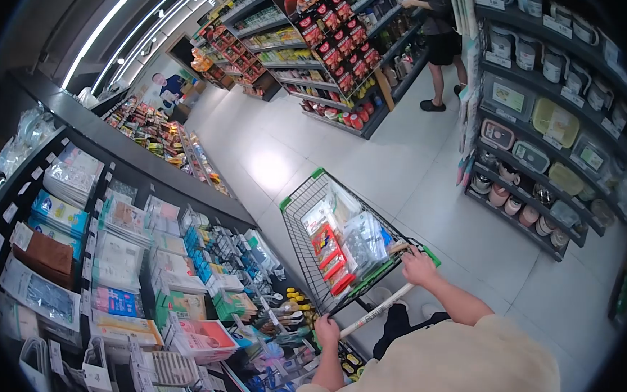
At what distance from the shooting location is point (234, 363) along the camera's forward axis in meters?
0.879

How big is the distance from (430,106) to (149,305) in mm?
2623

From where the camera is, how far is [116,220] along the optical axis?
2.538 ft

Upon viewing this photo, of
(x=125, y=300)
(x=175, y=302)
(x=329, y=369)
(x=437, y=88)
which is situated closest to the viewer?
(x=329, y=369)

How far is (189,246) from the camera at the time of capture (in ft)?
4.551

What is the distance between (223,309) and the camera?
1009 millimetres

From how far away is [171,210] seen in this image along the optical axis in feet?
4.714

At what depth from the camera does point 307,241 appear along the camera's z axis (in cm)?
128.1

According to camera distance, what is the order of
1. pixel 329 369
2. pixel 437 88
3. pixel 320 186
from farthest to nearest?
pixel 437 88
pixel 320 186
pixel 329 369

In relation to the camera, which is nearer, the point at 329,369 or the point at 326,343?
the point at 329,369

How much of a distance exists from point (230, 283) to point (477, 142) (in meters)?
1.623

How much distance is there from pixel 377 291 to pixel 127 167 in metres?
2.033

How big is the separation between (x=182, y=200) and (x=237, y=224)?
581 mm

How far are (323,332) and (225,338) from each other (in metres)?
0.483

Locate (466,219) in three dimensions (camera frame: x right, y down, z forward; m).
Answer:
(1.091, 0.180, 1.301)

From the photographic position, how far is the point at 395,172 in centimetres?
185.5

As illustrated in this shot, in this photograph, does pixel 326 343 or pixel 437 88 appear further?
pixel 437 88

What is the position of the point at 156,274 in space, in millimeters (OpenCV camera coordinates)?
(-783, 400, 851)

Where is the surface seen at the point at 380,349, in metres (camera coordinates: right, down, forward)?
(0.258, 0.593, 0.676)

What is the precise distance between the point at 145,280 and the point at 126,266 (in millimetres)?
211

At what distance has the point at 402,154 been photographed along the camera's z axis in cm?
185.0

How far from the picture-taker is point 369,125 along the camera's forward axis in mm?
1963
